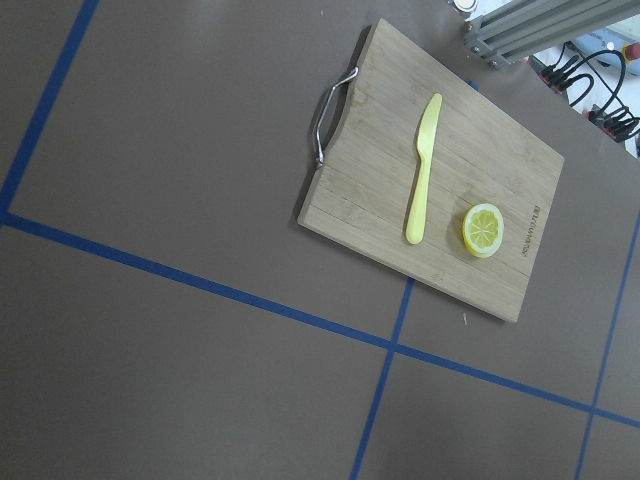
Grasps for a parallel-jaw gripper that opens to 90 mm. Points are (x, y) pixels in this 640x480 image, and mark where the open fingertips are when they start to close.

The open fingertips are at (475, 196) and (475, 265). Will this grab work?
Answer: Yes

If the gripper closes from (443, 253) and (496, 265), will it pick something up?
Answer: No

